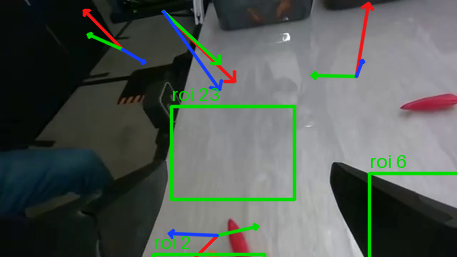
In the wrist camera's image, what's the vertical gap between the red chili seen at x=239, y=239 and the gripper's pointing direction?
It's 96 mm down.
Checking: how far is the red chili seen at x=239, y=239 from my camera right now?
Estimated at 190 mm.
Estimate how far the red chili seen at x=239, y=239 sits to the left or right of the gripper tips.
Estimate: 2 mm left.
